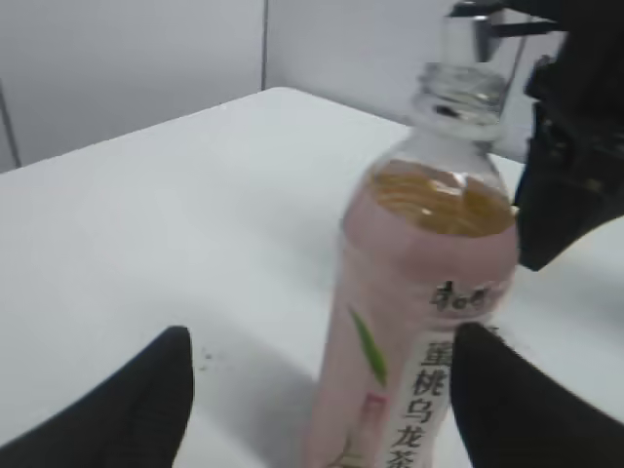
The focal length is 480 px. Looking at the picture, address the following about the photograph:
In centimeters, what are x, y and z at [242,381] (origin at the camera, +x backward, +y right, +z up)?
(-28.7, -4.4, -9.6)

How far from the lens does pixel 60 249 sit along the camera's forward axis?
0.362 metres

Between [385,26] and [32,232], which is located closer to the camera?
[32,232]

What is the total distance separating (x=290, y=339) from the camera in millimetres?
321

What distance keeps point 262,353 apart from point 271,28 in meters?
0.548

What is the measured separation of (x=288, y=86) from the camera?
0.743m

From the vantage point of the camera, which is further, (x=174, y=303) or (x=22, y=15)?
(x=22, y=15)

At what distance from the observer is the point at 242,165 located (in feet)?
1.670

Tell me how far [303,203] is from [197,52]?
32.0 centimetres

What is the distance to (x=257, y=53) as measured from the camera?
0.728 m

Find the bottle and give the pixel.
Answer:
(418, 322)

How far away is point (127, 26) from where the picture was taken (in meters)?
0.571

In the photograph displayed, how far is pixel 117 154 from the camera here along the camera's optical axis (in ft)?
1.601

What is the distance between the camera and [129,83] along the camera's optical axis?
60.9cm

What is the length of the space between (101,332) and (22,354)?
1.70 inches

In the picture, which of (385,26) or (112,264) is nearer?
(112,264)

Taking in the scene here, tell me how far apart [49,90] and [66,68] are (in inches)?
1.23

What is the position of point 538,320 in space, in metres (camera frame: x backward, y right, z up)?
(-0.349, 0.162, -0.072)
